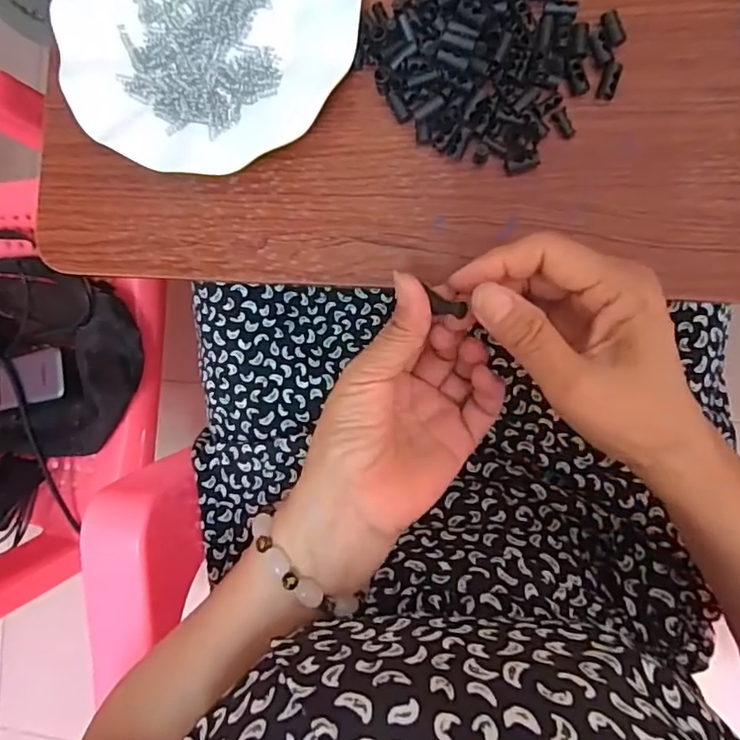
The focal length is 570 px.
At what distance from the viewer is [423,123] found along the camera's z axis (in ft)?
1.066

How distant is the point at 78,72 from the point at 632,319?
13.61 inches

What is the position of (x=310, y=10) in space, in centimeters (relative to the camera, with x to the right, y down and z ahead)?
(-3.6, -21.6, 32.7)

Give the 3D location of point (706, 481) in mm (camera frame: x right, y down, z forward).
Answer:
(149, 48, 264)

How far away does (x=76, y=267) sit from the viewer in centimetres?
36.4

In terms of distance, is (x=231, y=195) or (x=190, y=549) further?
(x=190, y=549)

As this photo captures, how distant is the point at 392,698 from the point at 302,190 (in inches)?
10.60

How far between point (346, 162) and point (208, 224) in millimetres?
96

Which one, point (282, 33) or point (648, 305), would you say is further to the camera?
point (282, 33)

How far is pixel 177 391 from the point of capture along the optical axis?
2.131ft

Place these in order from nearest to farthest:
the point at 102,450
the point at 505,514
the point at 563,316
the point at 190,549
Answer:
the point at 563,316 → the point at 505,514 → the point at 190,549 → the point at 102,450

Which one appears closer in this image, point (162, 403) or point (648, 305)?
point (648, 305)

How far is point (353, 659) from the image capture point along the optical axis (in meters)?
0.234

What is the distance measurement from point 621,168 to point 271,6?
0.231 m

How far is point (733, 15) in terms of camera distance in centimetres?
30.8

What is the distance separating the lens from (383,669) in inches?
8.96

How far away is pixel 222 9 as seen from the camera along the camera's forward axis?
1.107 feet

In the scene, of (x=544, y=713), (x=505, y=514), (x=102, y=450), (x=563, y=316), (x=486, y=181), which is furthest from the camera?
(x=102, y=450)

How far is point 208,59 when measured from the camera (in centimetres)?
33.8

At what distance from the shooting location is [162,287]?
618 millimetres

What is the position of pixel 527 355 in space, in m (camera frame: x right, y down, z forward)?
(0.068, -0.007, 0.251)

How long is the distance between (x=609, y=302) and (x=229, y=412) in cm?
32.4

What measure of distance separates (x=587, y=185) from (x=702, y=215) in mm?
64
